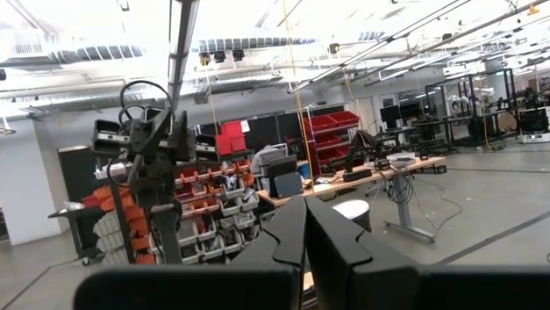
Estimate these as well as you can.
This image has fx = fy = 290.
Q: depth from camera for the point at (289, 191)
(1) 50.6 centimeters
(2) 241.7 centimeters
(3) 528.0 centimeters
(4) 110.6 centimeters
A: (2) 241.7 centimeters
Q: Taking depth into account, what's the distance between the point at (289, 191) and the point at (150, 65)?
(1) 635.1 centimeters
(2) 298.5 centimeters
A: (2) 298.5 centimeters
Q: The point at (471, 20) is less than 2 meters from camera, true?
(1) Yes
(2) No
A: (2) No
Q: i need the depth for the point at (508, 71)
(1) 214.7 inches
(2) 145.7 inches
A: (1) 214.7 inches
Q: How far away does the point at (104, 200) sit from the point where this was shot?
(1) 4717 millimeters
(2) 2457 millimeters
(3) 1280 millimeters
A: (2) 2457 millimeters
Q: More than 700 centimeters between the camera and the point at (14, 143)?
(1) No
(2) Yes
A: (1) No
